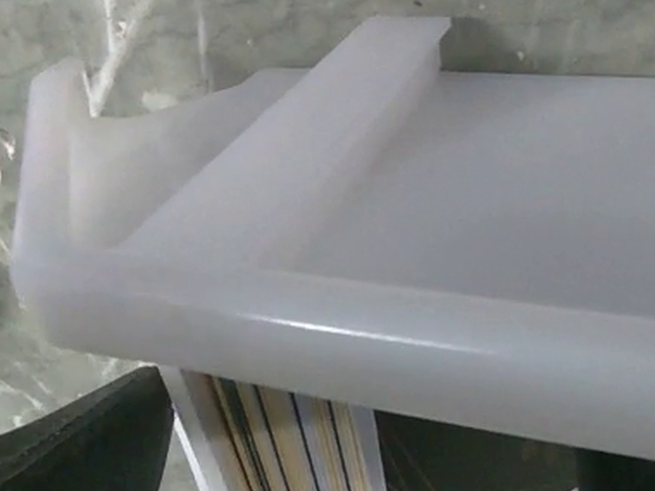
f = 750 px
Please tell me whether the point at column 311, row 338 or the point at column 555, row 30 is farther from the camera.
the point at column 555, row 30

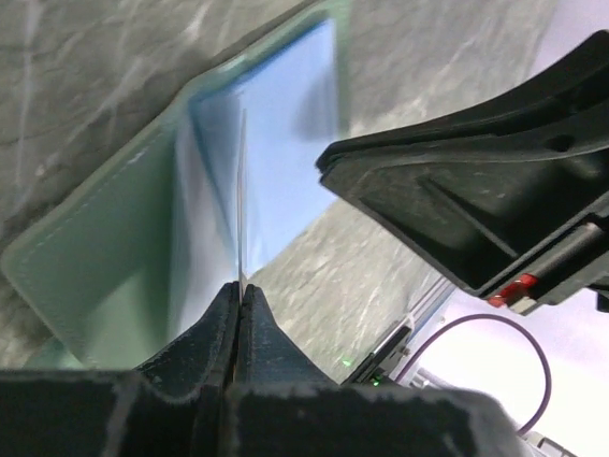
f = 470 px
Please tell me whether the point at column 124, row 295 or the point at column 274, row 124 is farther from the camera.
the point at column 274, row 124

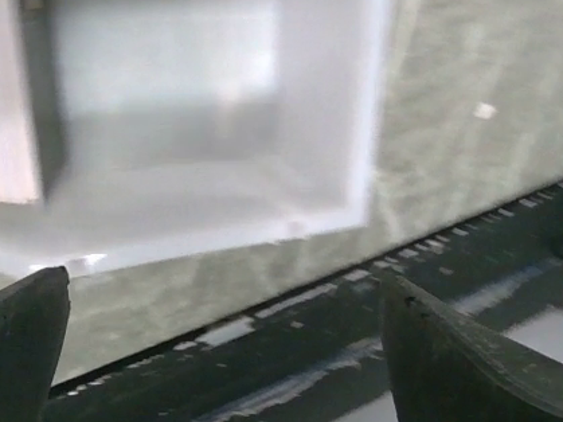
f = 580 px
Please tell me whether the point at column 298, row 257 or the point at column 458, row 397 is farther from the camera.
the point at column 298, row 257

